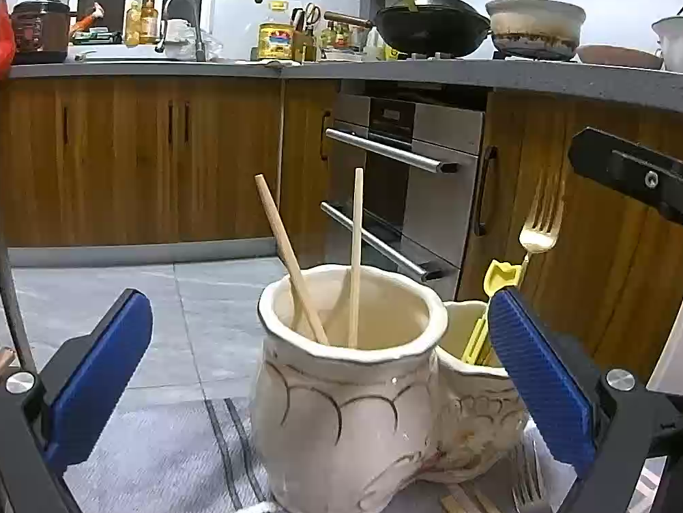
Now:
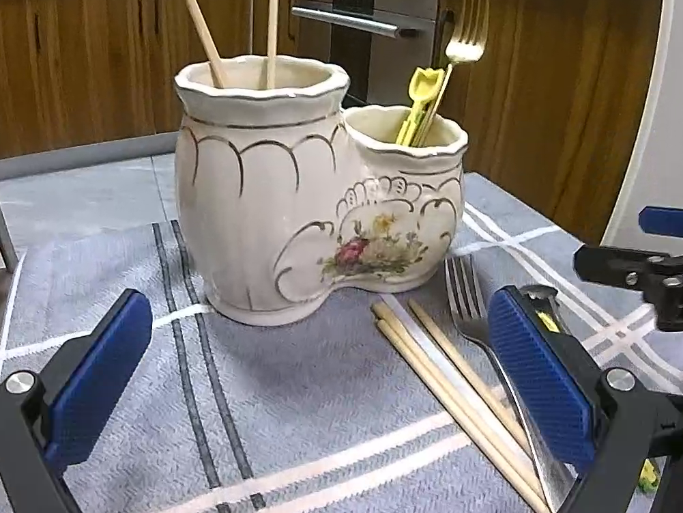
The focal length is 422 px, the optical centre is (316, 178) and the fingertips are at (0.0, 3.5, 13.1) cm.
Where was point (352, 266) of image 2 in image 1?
[426, 470]
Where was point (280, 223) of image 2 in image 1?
[373, 463]
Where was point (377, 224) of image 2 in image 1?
[457, 438]
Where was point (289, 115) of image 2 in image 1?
[394, 373]
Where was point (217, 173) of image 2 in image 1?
[312, 421]
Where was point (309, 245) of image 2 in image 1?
[396, 473]
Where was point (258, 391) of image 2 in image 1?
out of view
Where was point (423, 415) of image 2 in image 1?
out of view
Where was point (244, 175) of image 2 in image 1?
[342, 426]
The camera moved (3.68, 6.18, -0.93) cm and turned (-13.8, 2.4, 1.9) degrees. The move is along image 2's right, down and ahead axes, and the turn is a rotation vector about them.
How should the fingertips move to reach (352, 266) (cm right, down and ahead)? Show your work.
In image 1: (426, 470)
Lens distortion: too large to triangulate
Depth by eye ≈ 23.1 cm
Right of the camera = (x − centre x) × depth ÷ focal length = (352 − 316) × 23.1 ÷ 422 = 2.0 cm
Down from the camera = (y − centre y) × depth ÷ focal length = (266 − 178) × 23.1 ÷ 422 = 4.8 cm
Offset = (right, down, depth) − fingertips = (2.0, 4.8, 23.1) − (0.0, 3.5, 13.1) = (2.0, 1.3, 10.0) cm
Between the fingers? no
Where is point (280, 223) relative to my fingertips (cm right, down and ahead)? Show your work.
In image 1: (373, 463)
Lens distortion: too large to triangulate
Depth by eye ≈ 18.4 cm
Right of the camera = (x − centre x) × depth ÷ focal length = (280 − 316) × 18.4 ÷ 422 = -1.6 cm
Down from the camera = (y − centre y) × depth ÷ focal length = (223 − 178) × 18.4 ÷ 422 = 2.0 cm
Offset = (right, down, depth) − fingertips = (-1.6, 2.0, 18.4) − (0.0, 3.5, 13.1) = (-1.6, -1.5, 5.3) cm
Between the fingers? no
